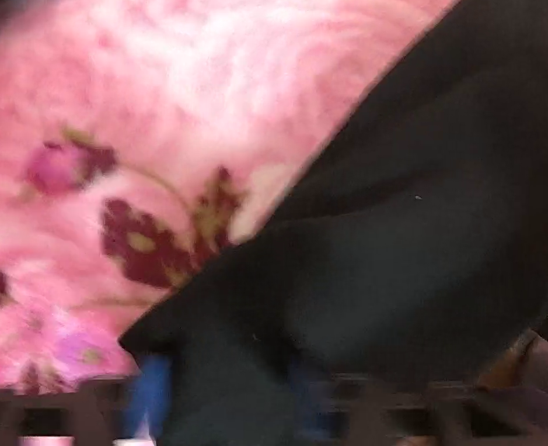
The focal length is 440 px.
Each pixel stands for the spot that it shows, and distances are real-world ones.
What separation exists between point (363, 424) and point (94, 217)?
154mm

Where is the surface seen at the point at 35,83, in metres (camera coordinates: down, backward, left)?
(-0.077, -0.200, 0.123)

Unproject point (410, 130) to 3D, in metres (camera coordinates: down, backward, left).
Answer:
(-0.040, -0.182, -0.059)

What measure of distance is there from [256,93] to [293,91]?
18mm

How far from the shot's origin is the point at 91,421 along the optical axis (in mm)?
75

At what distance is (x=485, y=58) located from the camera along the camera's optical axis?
19.8cm

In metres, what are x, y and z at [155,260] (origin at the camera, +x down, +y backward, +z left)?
(0.016, -0.186, 0.051)

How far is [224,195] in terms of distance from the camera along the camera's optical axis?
0.644 ft

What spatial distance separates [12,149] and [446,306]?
0.215 meters

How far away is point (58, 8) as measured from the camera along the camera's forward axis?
212 millimetres

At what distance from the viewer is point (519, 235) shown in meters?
0.175

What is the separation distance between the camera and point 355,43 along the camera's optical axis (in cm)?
22.0

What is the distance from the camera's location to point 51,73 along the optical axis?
0.202 meters

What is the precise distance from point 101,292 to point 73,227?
0.034 meters

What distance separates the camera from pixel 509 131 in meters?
0.186

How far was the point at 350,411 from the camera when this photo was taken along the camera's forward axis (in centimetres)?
8.5

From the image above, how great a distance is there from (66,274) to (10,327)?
1.46 inches

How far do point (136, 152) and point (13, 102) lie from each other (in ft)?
0.259
